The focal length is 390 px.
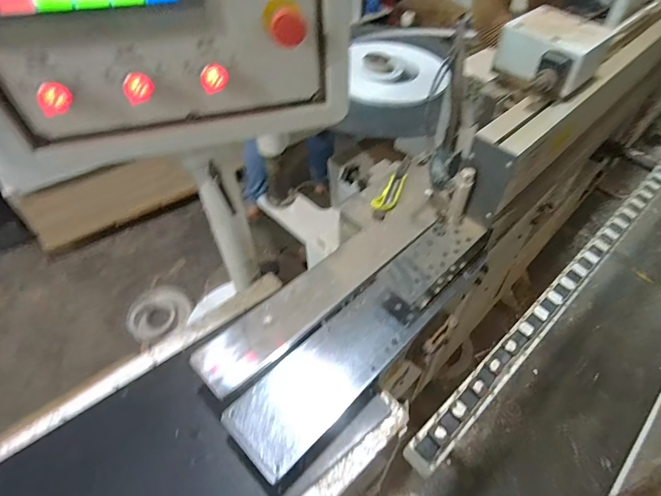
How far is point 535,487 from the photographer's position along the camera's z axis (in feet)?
4.097

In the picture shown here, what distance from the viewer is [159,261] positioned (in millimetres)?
1883

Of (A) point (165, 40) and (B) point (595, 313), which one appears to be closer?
(A) point (165, 40)

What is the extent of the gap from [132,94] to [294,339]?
1.355ft

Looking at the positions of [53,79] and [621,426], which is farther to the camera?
[621,426]

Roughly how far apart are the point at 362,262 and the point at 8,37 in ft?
1.833

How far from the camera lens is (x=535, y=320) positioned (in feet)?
2.170

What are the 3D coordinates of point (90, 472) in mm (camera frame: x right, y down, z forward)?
(-352, 334, 624)

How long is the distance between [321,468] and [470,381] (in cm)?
27.0

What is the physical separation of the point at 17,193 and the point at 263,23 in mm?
1637

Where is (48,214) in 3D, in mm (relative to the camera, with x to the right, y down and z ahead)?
(-1130, -135, 1724)

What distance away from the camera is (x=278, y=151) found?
45.16 inches

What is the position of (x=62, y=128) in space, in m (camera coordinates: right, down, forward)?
(-0.293, -0.132, 0.468)

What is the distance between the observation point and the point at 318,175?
202.1cm

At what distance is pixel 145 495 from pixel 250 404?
0.197 m

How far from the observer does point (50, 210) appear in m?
1.726

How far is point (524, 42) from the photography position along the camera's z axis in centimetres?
66.1

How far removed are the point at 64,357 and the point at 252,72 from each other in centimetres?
156.8

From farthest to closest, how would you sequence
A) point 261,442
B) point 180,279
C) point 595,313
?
point 180,279 → point 595,313 → point 261,442

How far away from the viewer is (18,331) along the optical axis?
1.725 m

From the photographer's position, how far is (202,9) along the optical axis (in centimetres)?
42.6

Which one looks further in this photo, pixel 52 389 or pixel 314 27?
pixel 52 389

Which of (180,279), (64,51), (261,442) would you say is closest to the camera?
(64,51)
